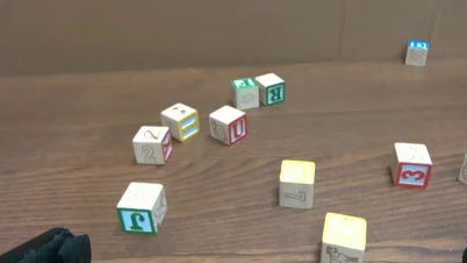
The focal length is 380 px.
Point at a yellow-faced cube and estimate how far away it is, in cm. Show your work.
Location: (344, 233)
Edge pixels: (322, 241), (365, 247)
Size in the image = √((365 - 322)² + (247 - 241)²) = 43 px
Actual size ≈ 3.0 cm
Distance from the camera = focal length × actual size / size in the image = 380 × 3.0 / 43 = 26.5 cm
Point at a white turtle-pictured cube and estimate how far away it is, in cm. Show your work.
Location: (142, 204)
Edge pixels: (142, 183), (142, 233)
Size in the image = 233 - 183 = 50 px
Actual size ≈ 4.1 cm
Distance from the camera = focal length × actual size / size in the image = 380 × 4.1 / 50 = 31.2 cm
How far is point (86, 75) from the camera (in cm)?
60.7
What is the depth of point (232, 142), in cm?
42.6
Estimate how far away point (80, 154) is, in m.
0.417
